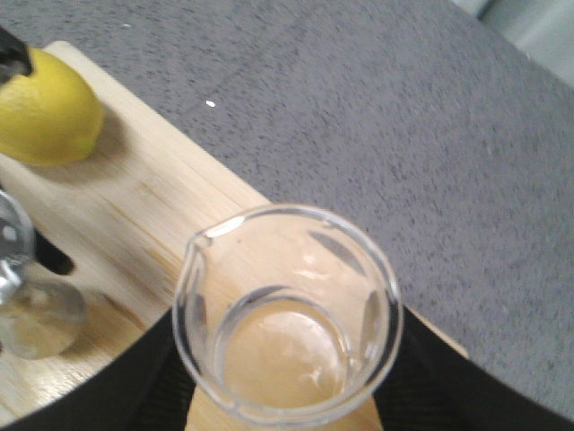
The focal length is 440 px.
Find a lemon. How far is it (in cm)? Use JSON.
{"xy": [50, 109], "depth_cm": 24.1}
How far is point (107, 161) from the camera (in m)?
0.297
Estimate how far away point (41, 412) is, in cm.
6.7
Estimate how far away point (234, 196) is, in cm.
30.5
